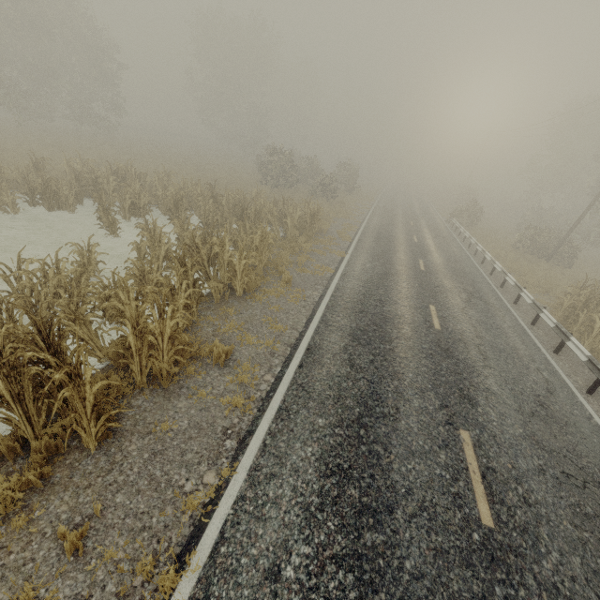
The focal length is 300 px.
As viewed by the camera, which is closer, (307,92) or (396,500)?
(396,500)

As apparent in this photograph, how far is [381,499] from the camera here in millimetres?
4418

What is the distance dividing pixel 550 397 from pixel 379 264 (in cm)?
813

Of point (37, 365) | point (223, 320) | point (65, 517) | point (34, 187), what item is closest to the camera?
point (65, 517)

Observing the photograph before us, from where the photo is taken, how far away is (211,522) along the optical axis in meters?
3.84

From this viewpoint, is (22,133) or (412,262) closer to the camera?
(412,262)

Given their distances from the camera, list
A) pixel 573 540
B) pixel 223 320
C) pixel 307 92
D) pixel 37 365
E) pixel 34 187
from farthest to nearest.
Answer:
pixel 307 92
pixel 34 187
pixel 223 320
pixel 573 540
pixel 37 365

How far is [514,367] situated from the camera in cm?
840

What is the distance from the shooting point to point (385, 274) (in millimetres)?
13062

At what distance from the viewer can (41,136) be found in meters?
26.1

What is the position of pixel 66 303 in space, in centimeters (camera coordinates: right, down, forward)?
(-497, 7, 638)

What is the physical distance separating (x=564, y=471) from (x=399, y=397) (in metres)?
3.10

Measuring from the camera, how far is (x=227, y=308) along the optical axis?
861 cm

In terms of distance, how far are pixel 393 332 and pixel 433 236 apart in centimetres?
1639

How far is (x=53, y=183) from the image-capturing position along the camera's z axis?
12492 mm

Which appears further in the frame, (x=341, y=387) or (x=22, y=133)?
(x=22, y=133)

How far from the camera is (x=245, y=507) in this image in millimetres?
4047

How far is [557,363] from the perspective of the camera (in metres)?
9.55
